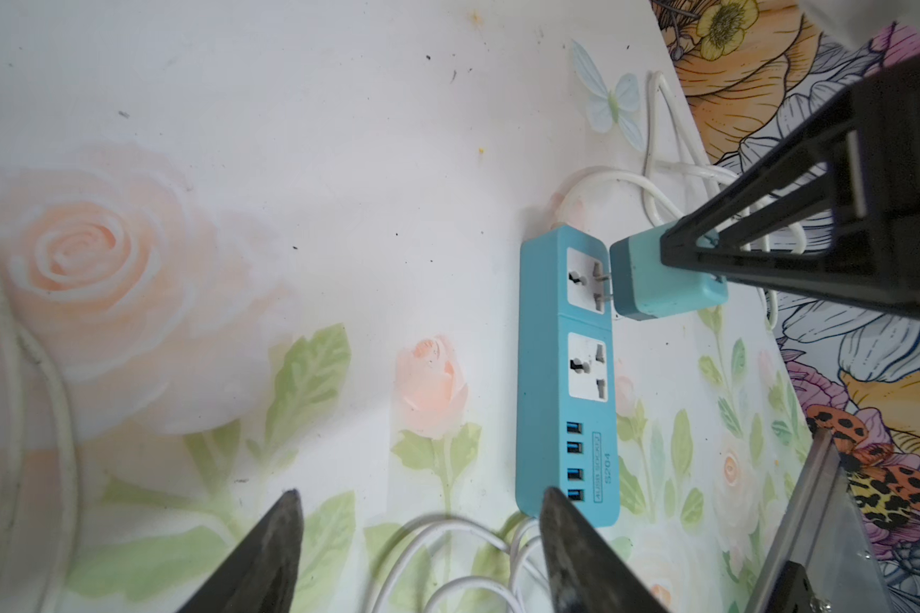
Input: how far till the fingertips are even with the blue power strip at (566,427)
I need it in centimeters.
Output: Moving straight along its axis, the tool tip reaches the level of the blue power strip at (566,427) after 8 cm.
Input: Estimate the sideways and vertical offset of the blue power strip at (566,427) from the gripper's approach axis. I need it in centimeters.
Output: To line the gripper up with the blue power strip at (566,427) in its own frame, it should move 8 cm to the right and 5 cm down.
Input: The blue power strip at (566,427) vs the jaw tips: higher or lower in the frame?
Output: The blue power strip at (566,427) is higher in the frame.
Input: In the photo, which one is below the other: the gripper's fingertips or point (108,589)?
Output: In the photo, point (108,589) is below the gripper's fingertips.
